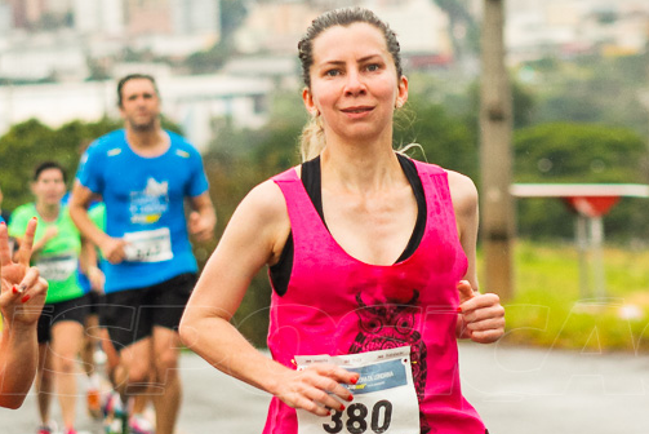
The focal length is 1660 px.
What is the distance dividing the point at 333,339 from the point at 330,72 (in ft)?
2.08

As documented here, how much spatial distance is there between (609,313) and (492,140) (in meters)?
3.06

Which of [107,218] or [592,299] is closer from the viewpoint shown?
[107,218]

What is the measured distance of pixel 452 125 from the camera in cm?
7438

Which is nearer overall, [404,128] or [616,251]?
[404,128]

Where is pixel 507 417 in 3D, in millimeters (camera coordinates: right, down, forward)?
(1437, 1575, 13065)

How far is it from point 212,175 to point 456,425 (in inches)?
1933

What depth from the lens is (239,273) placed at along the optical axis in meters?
3.75

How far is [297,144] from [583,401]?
10276mm

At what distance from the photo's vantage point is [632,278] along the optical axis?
5435 centimetres

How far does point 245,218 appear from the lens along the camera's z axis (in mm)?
3707

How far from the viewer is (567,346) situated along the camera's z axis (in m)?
22.0

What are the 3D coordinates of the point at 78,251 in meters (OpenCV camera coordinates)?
(-1.93, 0.27, 12.95)

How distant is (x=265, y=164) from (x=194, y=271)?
45.7m

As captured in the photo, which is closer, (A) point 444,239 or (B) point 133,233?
(A) point 444,239

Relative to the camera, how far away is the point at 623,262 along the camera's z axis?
65.2 meters

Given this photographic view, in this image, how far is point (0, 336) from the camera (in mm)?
3531

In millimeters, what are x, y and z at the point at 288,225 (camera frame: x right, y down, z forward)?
(-81, 19, 3741)

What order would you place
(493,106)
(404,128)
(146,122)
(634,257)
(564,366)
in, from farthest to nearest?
(634,257) > (493,106) > (564,366) > (146,122) > (404,128)

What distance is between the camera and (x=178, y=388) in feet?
32.5

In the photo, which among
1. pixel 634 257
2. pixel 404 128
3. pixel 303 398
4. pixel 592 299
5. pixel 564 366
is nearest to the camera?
pixel 303 398

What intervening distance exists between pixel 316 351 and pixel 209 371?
17164 millimetres

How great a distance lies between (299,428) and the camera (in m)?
3.70
